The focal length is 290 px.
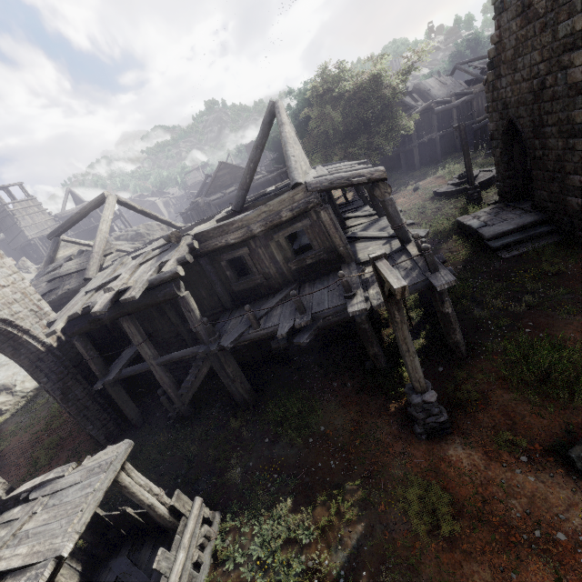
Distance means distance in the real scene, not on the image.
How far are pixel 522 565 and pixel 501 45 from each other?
1639cm

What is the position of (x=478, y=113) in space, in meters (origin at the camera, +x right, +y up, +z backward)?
(20.81, 19.70, -32.25)

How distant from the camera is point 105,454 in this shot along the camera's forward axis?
5719 millimetres

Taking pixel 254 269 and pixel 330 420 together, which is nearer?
pixel 330 420

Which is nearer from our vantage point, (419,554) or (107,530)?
(419,554)

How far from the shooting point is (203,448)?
9.23m

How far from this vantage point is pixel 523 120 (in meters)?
11.8

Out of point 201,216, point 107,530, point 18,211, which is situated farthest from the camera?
point 201,216

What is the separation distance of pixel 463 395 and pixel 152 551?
865 centimetres

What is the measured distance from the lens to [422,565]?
5164mm

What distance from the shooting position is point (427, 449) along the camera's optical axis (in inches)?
264

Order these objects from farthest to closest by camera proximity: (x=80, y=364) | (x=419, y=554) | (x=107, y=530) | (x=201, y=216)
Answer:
(x=201, y=216) > (x=80, y=364) > (x=107, y=530) > (x=419, y=554)

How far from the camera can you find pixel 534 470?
566 cm

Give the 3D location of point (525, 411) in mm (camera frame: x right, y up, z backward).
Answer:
(5410, -2784, -6723)

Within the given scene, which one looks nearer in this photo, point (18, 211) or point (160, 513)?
point (160, 513)

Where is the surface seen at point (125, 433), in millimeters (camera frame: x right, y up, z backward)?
(-6478, -5586, -11422)

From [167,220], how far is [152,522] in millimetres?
15312

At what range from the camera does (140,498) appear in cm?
576

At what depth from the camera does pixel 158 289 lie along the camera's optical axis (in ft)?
29.3

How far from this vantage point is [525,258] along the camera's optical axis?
11.6 metres

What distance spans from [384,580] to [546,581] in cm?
248

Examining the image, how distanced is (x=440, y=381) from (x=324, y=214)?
239 inches

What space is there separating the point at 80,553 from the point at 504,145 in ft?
69.0
